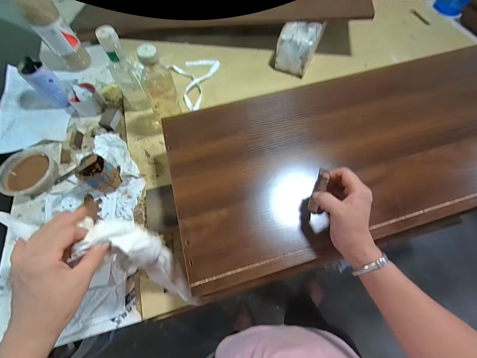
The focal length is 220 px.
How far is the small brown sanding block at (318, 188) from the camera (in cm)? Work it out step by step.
Edge pixels: (323, 168), (314, 213)
Physical span ≈ 7.1 cm
Span in the image = sqrt((323 - 314)^2 + (213 - 168)^2) = 46 px
Depth = focal length * physical span / span in the image = 220 * 7.1 / 46 = 34.0 cm
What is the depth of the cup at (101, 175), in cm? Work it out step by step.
Edge pixels: (80, 161), (119, 186)
Physical span ≈ 10.7 cm
Span in the image = sqrt((119 - 80)^2 + (186 - 161)^2) = 46 px
Depth = focal length * physical span / span in the image = 220 * 10.7 / 46 = 51.2 cm
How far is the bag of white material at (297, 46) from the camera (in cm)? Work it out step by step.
Edge pixels: (306, 21), (286, 73)
Physical span ≈ 16.5 cm
Span in the image = sqrt((306 - 286)^2 + (73 - 21)^2) = 56 px
Depth = focal length * physical span / span in the image = 220 * 16.5 / 56 = 64.8 cm
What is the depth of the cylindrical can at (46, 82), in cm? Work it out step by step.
Edge pixels: (21, 61), (70, 105)
Physical span ≈ 18.3 cm
Span in the image = sqrt((70 - 21)^2 + (105 - 61)^2) = 66 px
Depth = focal length * physical span / span in the image = 220 * 18.3 / 66 = 61.0 cm
